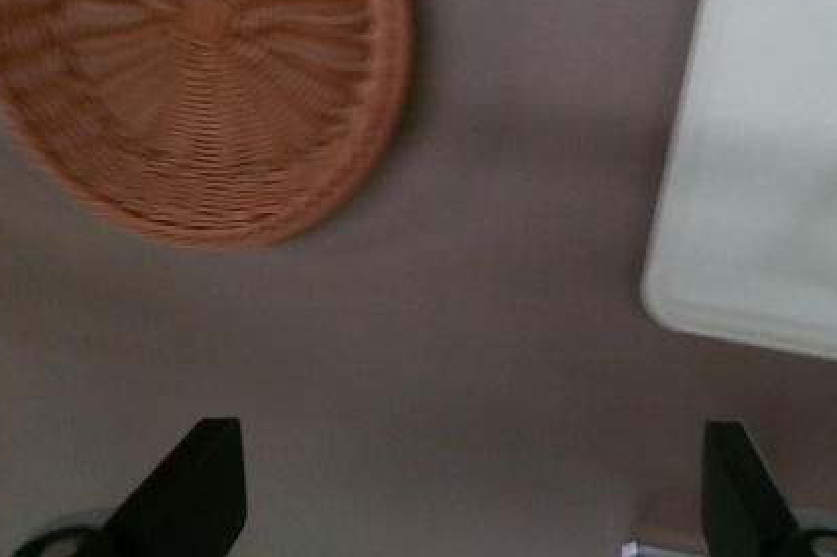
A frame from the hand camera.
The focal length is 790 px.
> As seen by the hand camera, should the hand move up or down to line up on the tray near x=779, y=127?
up
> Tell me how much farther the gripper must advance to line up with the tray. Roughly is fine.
355 millimeters
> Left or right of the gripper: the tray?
right
